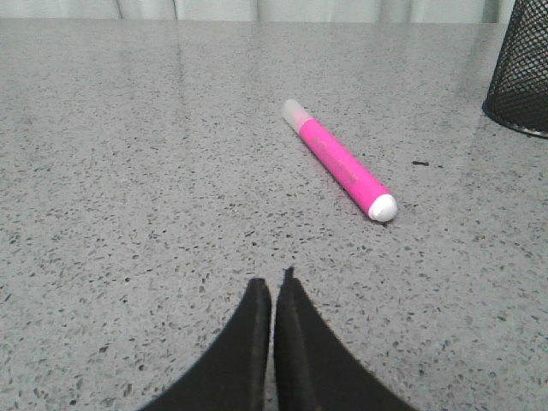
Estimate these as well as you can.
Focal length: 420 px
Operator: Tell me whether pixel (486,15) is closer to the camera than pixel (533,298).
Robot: Nope.
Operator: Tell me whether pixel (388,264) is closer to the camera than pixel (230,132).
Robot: Yep.
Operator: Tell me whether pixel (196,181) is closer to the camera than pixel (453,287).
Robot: Nope.
